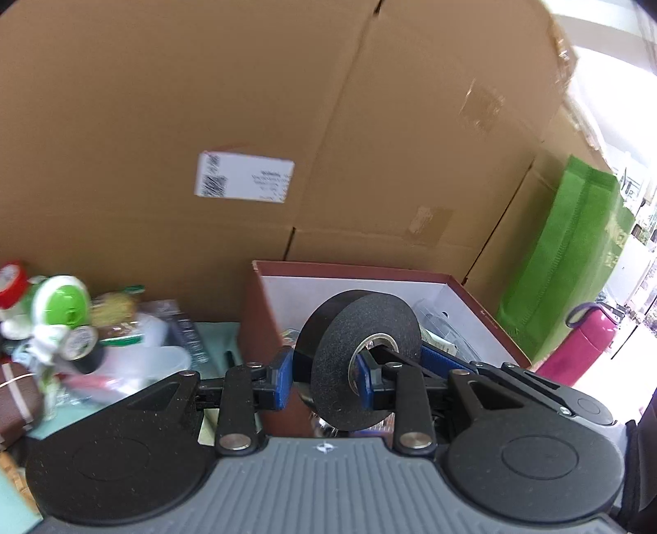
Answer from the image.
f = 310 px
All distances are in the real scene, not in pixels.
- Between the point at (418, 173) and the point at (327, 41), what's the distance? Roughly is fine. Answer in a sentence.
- Going straight from the point at (418, 173) to the point at (327, 41) covers 171 mm.
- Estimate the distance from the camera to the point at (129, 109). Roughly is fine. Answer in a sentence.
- The picture puts the point at (129, 109) at a depth of 167 mm.
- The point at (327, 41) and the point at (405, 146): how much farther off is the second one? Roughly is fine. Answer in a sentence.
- The depth gap between the point at (327, 41) and the farther point at (405, 146) is 91 mm.
